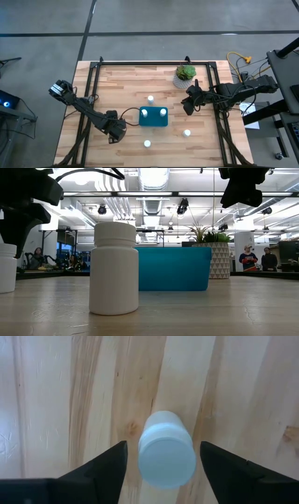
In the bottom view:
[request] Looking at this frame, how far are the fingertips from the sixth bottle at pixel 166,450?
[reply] approx 2.8 centimeters
